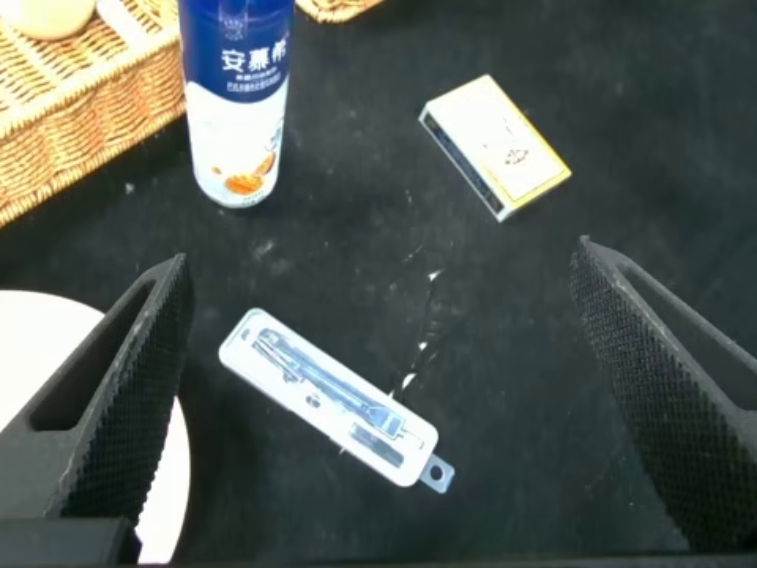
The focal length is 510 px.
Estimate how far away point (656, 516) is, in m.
0.295
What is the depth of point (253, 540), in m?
0.250
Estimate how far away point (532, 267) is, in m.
0.341
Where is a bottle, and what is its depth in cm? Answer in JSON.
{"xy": [235, 30], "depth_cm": 19.1}
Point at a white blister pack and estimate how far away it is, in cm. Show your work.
Location: (372, 426)
Edge pixels: (233, 331), (452, 480)
Apparent span = √((452 − 233)² + (480 − 331)²) = 265 px
Real span ≈ 14.5 cm
Depth = focal length × real span ÷ apparent span = 510 × 14.5 ÷ 265 = 27.9 cm
